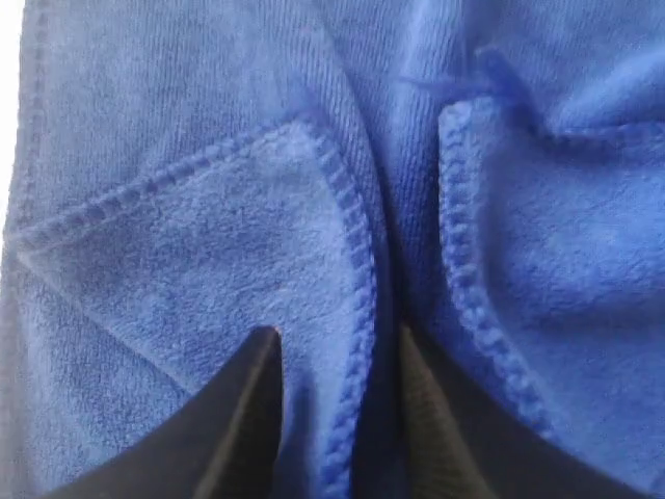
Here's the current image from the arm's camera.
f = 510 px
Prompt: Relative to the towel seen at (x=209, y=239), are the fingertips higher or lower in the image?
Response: lower

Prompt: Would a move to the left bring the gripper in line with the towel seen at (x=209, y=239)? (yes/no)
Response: yes

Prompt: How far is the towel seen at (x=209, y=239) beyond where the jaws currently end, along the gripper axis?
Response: 1.0 cm

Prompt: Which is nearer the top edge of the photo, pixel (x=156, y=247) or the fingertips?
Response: pixel (x=156, y=247)

